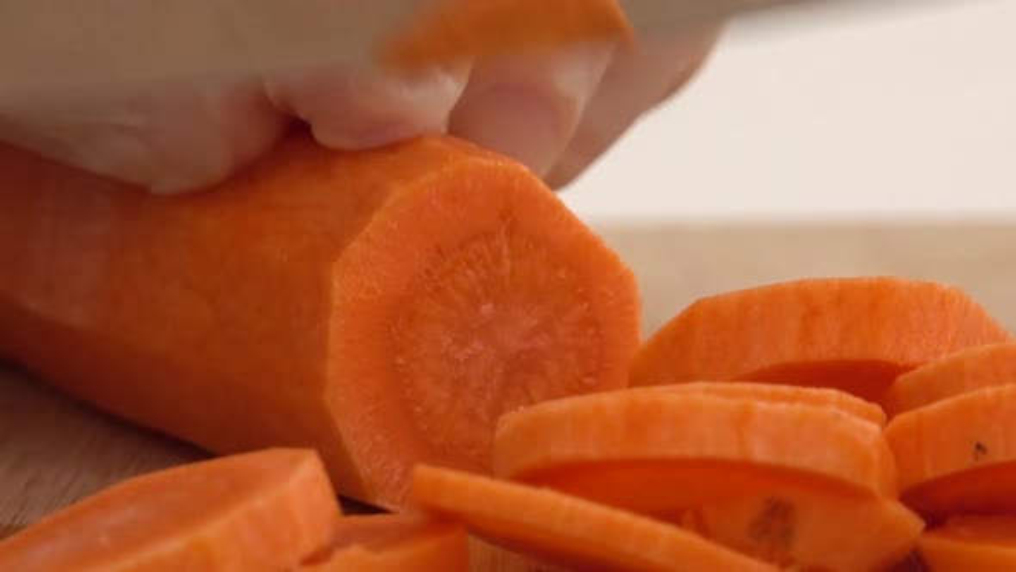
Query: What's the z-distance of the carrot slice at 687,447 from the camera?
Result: Its depth is about 20.0cm.
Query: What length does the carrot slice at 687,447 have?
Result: It comes to about 3.4cm.
